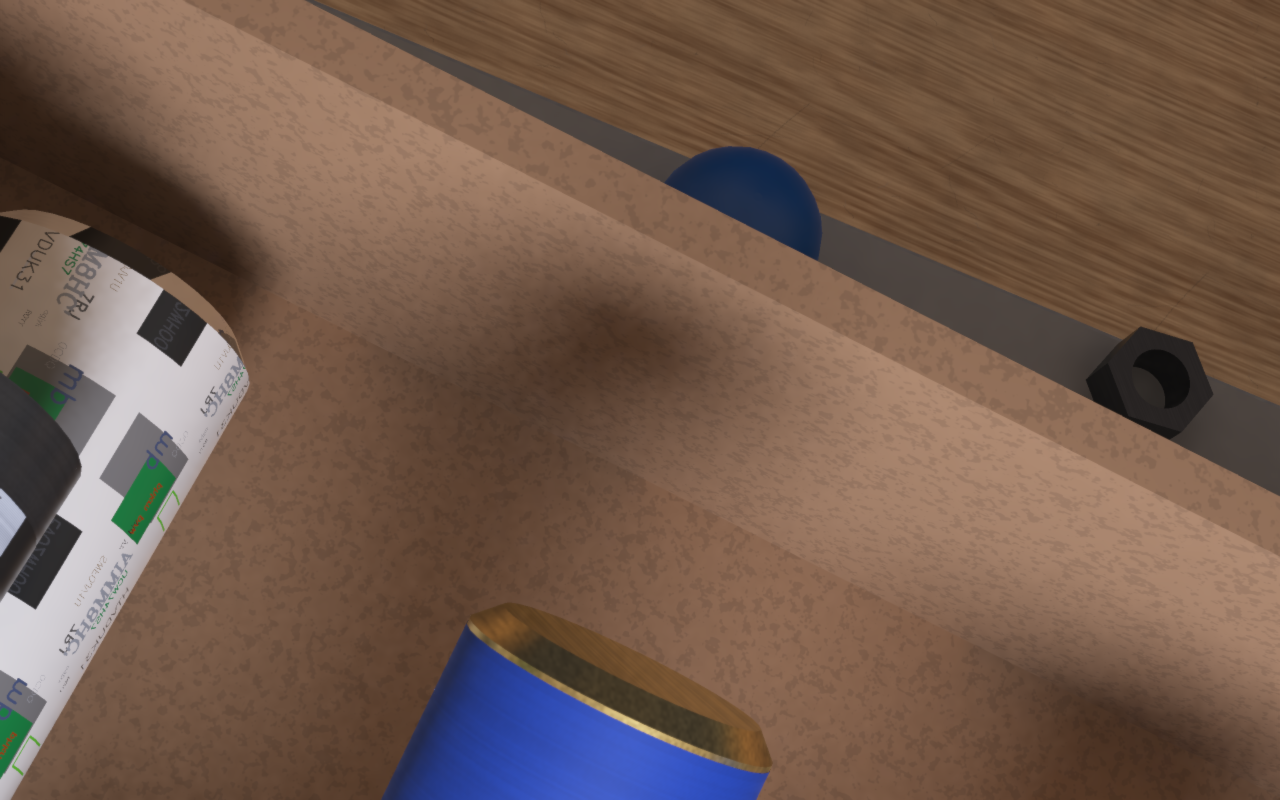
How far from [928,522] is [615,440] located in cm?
7.8

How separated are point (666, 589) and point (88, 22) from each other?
7.21 inches

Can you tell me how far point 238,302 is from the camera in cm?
43.6

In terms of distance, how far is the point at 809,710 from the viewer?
433mm

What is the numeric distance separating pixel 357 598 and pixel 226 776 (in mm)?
49

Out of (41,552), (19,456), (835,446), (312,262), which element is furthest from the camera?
(312,262)

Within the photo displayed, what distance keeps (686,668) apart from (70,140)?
18.6cm

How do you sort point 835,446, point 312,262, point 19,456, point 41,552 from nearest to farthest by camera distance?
point 19,456, point 41,552, point 835,446, point 312,262

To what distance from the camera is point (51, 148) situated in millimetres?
417

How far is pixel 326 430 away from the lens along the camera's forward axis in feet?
1.413

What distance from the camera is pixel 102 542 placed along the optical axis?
1.176ft

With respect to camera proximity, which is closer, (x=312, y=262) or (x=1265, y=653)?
(x=1265, y=653)

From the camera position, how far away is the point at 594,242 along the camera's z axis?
0.345 metres

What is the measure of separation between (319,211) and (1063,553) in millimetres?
172

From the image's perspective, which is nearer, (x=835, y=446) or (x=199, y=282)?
(x=835, y=446)

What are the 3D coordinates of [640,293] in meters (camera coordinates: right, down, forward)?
(0.000, -0.021, 0.356)

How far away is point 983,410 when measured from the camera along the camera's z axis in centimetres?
33.8

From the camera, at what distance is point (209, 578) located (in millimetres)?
414

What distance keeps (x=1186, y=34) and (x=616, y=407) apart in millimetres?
1209

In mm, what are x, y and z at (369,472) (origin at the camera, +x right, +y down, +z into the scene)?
(-64, 17, 430)

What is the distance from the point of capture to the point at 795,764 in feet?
1.406

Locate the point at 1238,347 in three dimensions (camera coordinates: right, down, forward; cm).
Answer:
(46.1, -4.0, 140.5)
